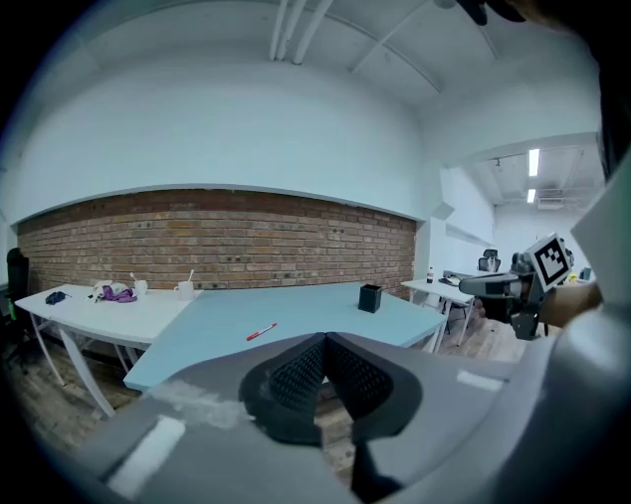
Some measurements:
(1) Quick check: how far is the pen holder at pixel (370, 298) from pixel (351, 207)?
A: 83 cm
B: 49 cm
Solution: A
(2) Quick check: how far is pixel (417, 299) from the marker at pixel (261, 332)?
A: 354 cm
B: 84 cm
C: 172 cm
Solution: C
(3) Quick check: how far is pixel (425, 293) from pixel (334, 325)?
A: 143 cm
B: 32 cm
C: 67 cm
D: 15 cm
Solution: A
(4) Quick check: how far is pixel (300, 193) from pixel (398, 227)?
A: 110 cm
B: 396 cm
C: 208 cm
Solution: A
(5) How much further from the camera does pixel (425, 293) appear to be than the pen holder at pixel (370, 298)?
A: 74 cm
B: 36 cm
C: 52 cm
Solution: A
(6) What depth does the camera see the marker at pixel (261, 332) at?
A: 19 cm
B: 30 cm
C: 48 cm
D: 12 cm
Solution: C
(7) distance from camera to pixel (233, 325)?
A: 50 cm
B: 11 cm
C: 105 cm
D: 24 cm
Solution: A
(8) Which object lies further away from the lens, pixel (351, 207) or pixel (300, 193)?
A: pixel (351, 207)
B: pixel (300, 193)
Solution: A
